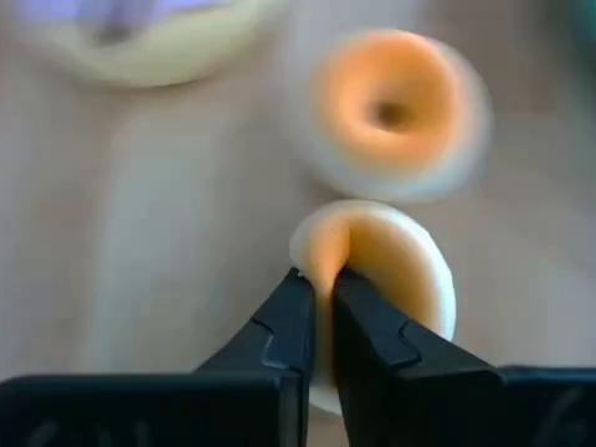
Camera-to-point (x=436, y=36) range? 124 millimeters
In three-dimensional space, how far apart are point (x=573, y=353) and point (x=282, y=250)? 80 millimeters
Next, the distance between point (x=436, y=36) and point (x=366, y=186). 58 millimeters
